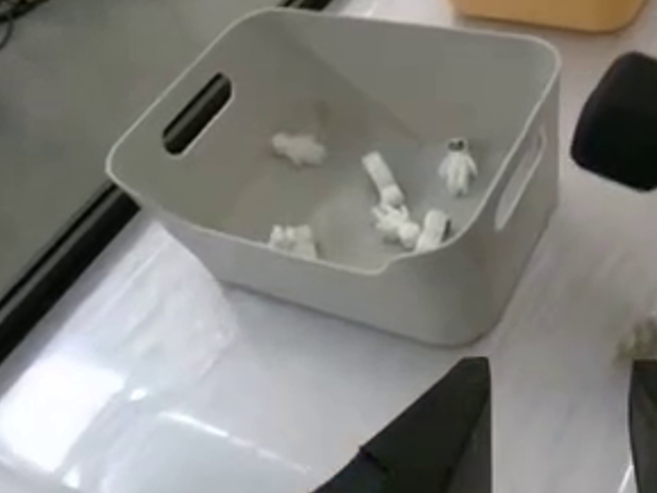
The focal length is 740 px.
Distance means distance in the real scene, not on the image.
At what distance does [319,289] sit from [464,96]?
0.425 ft

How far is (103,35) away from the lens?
8.244 feet

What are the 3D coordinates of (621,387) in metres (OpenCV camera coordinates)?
(0.126, 0.061, 0.300)

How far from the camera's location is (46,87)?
2411mm

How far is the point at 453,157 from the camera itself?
15.77 inches

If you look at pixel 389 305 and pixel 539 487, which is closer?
pixel 539 487

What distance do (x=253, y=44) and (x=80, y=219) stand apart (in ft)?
0.475

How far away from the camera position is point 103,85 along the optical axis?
2313 mm

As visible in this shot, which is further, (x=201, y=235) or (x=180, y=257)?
(x=180, y=257)

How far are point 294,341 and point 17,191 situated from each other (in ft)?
6.237

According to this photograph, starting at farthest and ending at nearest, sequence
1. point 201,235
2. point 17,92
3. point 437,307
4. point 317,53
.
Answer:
point 17,92 → point 317,53 → point 201,235 → point 437,307

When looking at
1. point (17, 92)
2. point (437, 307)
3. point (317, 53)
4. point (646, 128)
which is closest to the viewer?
point (646, 128)

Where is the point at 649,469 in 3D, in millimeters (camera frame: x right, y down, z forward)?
(40, 28, 86)

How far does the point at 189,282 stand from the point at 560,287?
0.204 metres

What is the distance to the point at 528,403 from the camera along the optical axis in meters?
0.312

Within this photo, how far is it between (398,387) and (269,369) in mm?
68

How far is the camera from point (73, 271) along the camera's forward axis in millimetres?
460

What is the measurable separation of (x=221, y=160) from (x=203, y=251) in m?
0.068

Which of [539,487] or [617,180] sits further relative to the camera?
[539,487]

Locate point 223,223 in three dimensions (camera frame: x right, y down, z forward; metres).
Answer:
(-0.056, -0.013, 0.442)

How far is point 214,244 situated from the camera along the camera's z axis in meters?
0.370

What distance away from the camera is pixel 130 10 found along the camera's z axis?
2.558 m

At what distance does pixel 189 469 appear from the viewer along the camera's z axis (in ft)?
1.158
